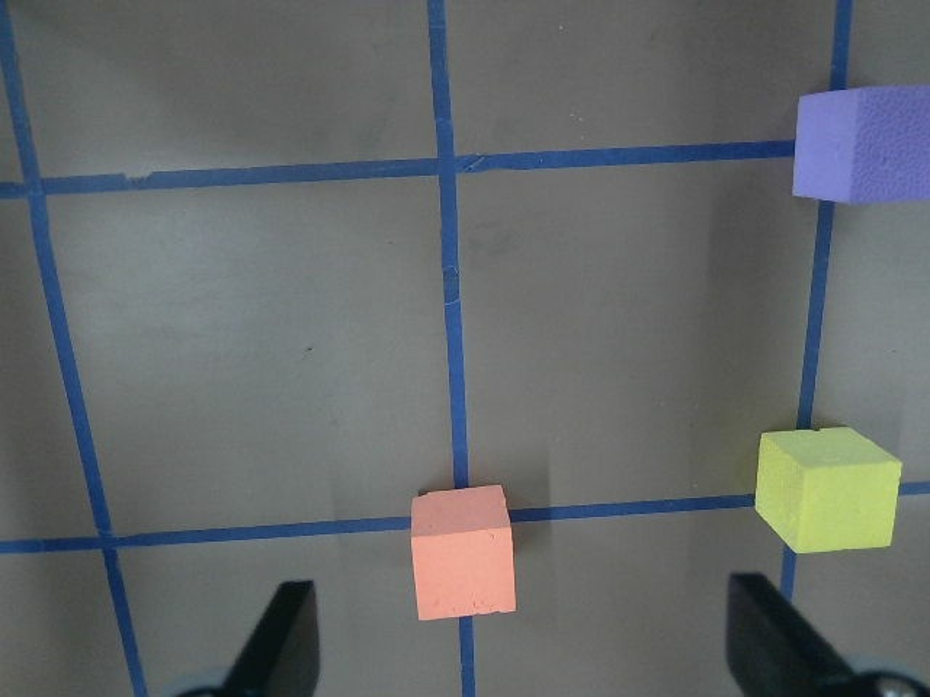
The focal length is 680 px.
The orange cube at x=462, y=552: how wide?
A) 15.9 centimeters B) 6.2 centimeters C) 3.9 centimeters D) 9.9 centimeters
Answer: B
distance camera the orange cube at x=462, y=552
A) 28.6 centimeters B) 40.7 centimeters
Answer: B
